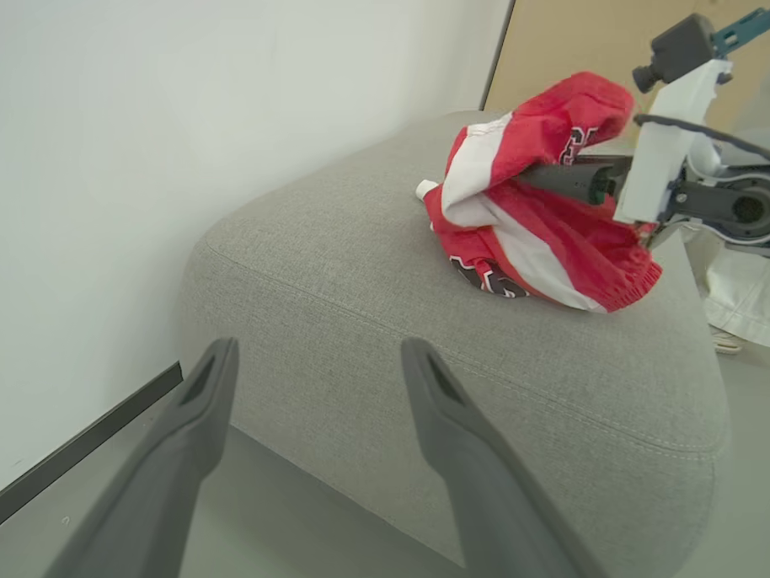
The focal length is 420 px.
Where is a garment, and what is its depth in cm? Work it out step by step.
Position in the image: (532, 243)
Edge pixels: (508, 114), (604, 311)
Size in the image = √((604 − 508)² + (311 − 114)²) = 219 px
True size ≈ 17.0 cm
Depth = focal length × true size ÷ size in the image = 420 × 17.0 ÷ 219 = 32.6 cm
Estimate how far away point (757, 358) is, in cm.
94.6
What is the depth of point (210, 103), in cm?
50.6
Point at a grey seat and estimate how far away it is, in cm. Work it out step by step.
Position in the image: (318, 279)
Edge pixels: (253, 201), (714, 492)
Size in the image = √((714 − 253)² + (492 − 201)²) = 545 px
True size ≈ 48.5 cm
Depth = focal length × true size ÷ size in the image = 420 × 48.5 ÷ 545 = 37.4 cm
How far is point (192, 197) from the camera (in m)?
0.548
